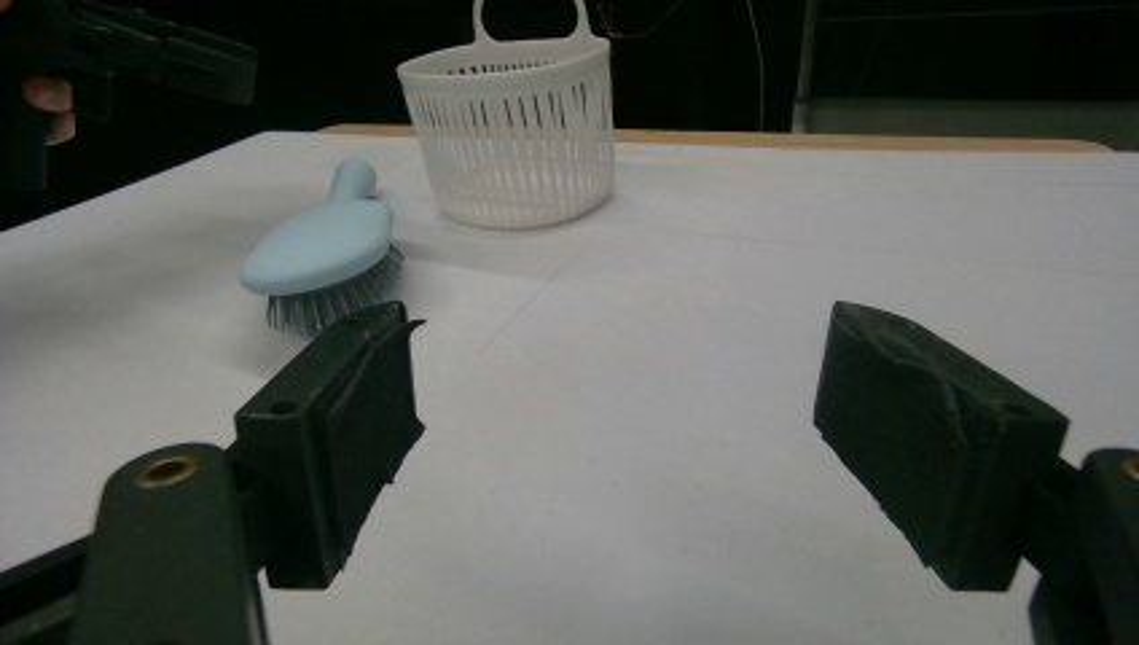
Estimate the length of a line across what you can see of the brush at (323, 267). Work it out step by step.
Actual size ≈ 8.5 cm
Edge pixels: (268, 321), (386, 208)
Apparent size = √((386 - 268)² + (321 - 208)²) = 163 px
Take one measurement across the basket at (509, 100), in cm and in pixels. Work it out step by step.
Actual size ≈ 12.0 cm
Edge pixels: (412, 119), (610, 108)
Apparent size = √((610 - 412)² + (119 - 108)²) = 198 px
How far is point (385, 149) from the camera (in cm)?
55.6
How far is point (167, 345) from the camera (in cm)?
30.1
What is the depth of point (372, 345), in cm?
8.1
